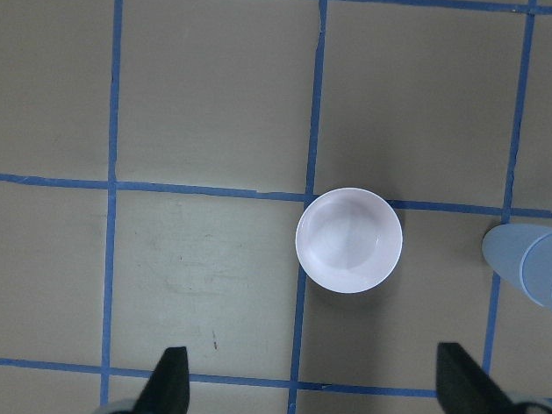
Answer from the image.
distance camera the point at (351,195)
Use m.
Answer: 0.465 m
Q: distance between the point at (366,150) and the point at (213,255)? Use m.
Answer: 0.225 m
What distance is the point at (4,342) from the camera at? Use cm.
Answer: 51.3 cm
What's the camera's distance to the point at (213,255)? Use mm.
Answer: 500 mm
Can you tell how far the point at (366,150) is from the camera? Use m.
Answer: 0.487 m
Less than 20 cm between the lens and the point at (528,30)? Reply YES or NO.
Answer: NO
